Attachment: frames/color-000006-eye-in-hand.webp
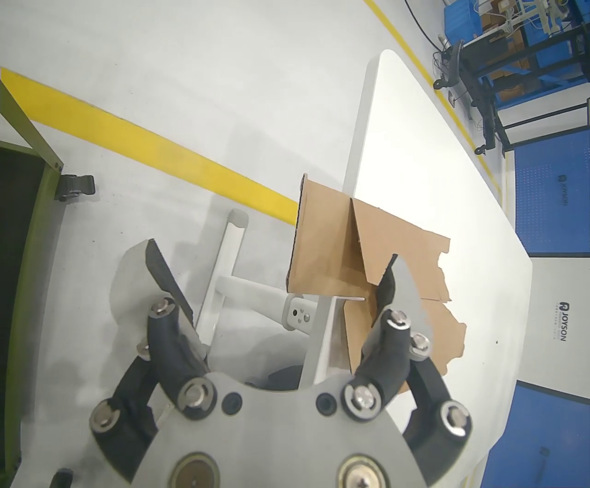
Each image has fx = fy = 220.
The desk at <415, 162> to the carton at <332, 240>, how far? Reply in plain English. Measured point to point, the desk at <415, 162> and the carton at <332, 240> are 6.1in apart.
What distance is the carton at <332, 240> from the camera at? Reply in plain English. The range from the camera to the carton at <332, 240> is 6.4in.
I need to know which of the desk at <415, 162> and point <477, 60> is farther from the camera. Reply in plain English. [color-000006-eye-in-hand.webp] Between the desk at <415, 162> and point <477, 60>, the object deeper in the scene is point <477, 60>.
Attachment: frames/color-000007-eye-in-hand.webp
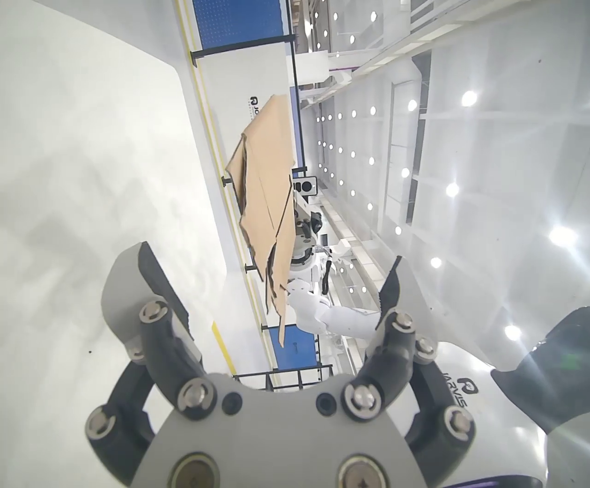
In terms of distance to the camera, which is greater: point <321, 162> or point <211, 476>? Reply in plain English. In this photo, of point <321, 162> and point <211, 476>, the more distant one is point <321, 162>.
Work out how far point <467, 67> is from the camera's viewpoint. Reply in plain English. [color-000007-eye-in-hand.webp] The distance from the camera to point <467, 67> is 136.2in.
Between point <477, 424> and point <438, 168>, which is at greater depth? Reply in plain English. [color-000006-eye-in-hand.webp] Of point <477, 424> and point <438, 168>, the camera is farther from point <477, 424>.
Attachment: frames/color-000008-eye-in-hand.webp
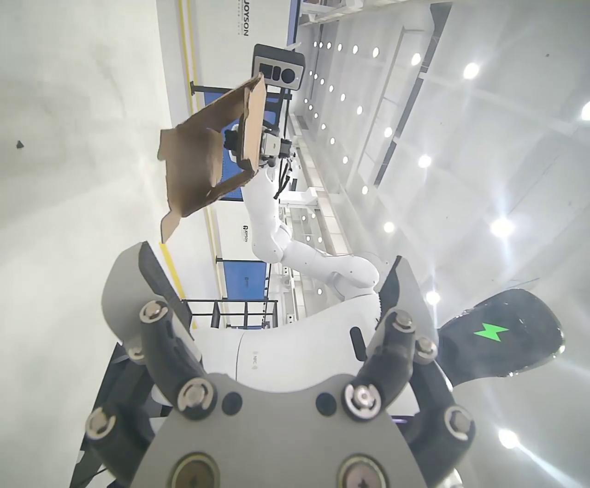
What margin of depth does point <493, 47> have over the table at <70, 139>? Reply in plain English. The additional distance from the camera to point <493, 47>, beyond the table at <70, 139>, is 111.1in.
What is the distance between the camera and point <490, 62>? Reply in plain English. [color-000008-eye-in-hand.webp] The range from the camera to point <490, 62> is 124.0in.
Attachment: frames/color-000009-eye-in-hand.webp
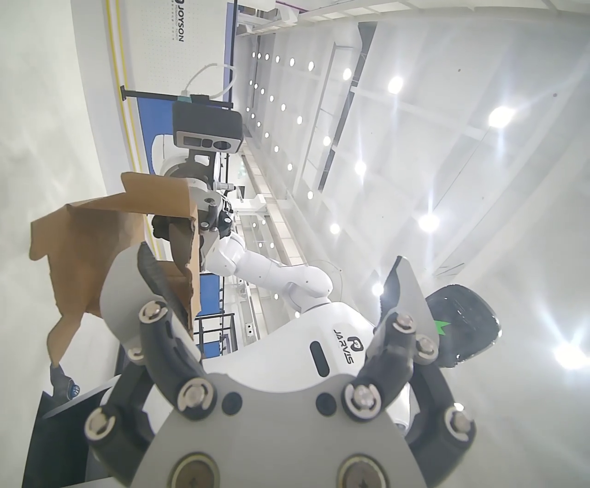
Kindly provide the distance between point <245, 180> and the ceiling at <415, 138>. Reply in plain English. A string stretched from point <245, 180> to the ceiling at <415, 138> would measure 209.1in.
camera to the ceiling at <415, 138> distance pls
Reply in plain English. The scene depth at the ceiling at <415, 138> is 157.2in.
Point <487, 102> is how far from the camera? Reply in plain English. The camera sees point <487, 102> at a depth of 120.6in.
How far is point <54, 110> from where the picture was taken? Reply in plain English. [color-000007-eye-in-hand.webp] In camera coordinates, point <54, 110> has a depth of 7.8in.
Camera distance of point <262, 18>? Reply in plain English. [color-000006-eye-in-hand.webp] Point <262, 18> is at a depth of 33.1in.
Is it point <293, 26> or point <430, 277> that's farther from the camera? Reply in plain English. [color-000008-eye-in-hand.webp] Ranking point <293, 26> and point <430, 277> by depth, the farther comes out as point <430, 277>.
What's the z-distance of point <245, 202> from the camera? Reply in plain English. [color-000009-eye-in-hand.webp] As far as I can tell, point <245, 202> is 291.6in from the camera.
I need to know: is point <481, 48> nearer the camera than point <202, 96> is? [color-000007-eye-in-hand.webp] No.
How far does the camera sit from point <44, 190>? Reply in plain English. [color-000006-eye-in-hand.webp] Seen from the camera, point <44, 190> lies at a depth of 15.3in.
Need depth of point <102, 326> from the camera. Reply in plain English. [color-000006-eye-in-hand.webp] Point <102, 326> is at a depth of 21.3in.
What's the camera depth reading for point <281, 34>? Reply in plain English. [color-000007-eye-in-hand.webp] In camera coordinates, point <281, 34> has a depth of 90.8in.
